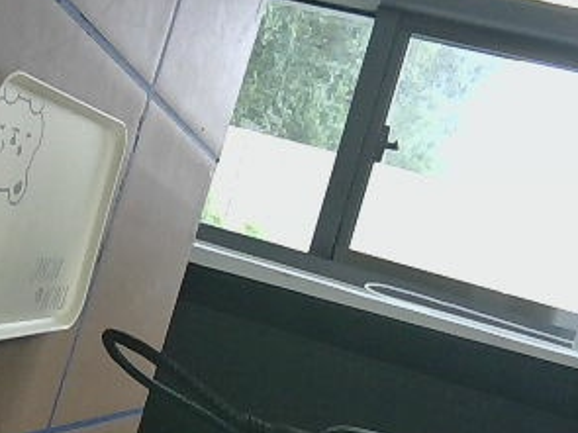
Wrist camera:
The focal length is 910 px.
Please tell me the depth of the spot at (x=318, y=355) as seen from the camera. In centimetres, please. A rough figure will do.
Roughly 211 centimetres.
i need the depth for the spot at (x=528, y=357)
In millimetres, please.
Roughly 2077 millimetres.
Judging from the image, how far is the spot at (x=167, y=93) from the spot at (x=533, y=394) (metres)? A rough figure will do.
Roughly 1.30 metres.
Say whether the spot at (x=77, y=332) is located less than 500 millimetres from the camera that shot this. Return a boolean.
False
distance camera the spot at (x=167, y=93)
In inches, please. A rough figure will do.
Roughly 43 inches.
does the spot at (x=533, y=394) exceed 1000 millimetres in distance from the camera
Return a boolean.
True
